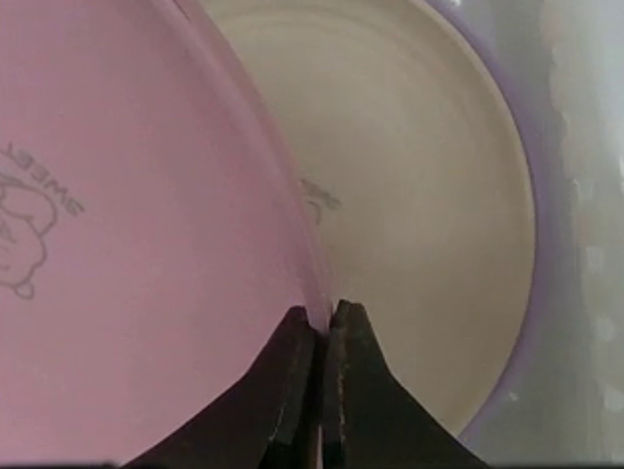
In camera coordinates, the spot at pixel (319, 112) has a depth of 28.0 centimeters.
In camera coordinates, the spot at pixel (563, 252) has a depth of 27.1 centimeters.
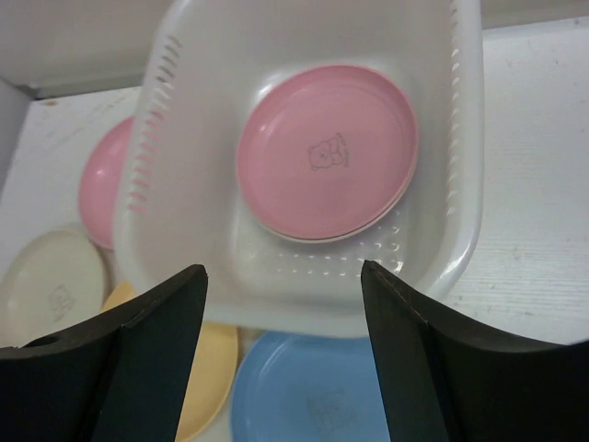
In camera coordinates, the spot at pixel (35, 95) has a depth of 68.4 centimeters.
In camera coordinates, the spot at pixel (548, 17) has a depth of 38.9 centimeters.
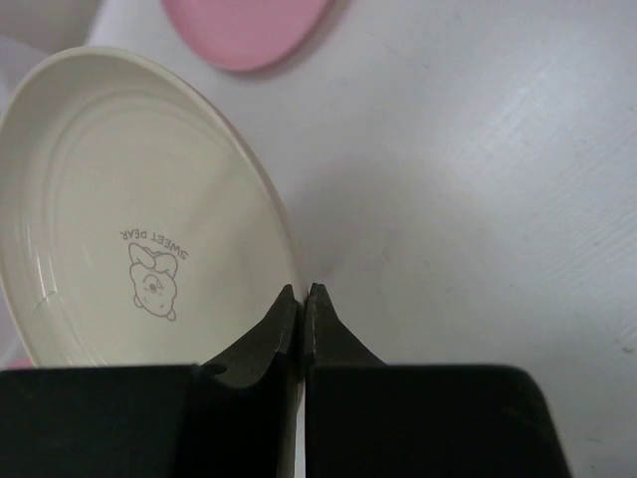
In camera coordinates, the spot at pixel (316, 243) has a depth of 36.0 centimeters.
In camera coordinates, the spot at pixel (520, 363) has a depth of 27.6 centimeters.
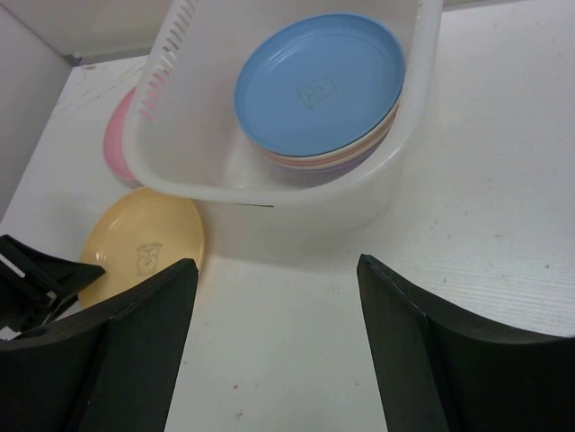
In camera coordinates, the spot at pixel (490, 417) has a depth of 5.7 centimeters.
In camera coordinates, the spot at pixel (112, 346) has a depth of 7.9 centimeters.
